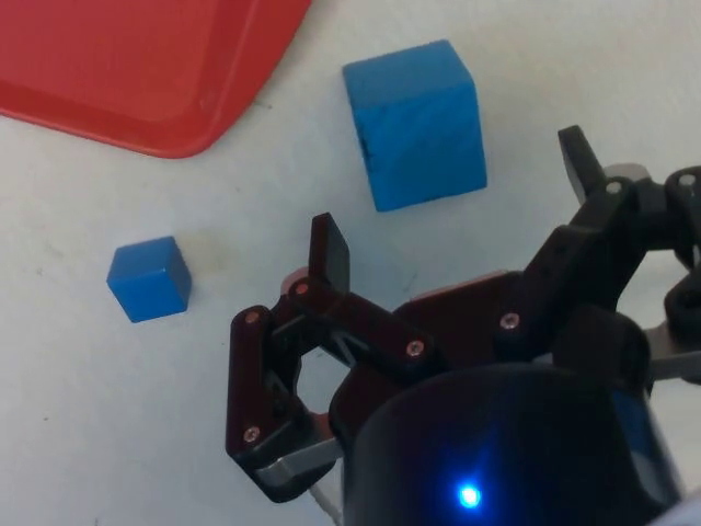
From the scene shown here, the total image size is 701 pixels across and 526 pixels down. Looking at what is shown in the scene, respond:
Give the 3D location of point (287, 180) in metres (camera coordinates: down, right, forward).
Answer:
(-0.047, -0.032, 0.327)

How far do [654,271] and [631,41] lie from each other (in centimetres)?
14.0

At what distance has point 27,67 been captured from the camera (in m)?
0.283

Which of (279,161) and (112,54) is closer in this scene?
(112,54)

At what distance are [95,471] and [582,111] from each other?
37.1 centimetres

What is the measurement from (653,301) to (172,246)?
278mm

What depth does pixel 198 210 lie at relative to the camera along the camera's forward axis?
0.333 meters

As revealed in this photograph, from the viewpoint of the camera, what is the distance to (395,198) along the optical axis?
0.283 m

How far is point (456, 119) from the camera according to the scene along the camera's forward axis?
0.867ft

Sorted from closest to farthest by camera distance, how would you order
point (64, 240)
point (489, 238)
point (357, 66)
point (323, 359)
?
point (357, 66) → point (64, 240) → point (489, 238) → point (323, 359)

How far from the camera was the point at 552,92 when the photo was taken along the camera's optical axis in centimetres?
31.3

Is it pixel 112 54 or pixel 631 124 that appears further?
pixel 631 124

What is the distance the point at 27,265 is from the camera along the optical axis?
34.4 cm

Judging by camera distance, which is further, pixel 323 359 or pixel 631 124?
pixel 323 359

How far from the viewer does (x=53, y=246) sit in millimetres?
339

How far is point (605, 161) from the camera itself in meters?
0.338

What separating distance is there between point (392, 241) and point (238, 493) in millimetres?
233

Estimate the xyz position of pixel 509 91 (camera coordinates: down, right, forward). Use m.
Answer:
(-0.085, 0.073, 0.311)

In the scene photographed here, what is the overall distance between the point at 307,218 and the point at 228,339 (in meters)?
0.093

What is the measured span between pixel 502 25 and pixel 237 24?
0.115 meters

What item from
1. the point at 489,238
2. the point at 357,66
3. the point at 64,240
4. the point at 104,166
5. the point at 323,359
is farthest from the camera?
the point at 323,359

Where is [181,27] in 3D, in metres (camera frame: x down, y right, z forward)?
(-0.103, -0.071, 0.279)

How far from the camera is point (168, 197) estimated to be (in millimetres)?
328
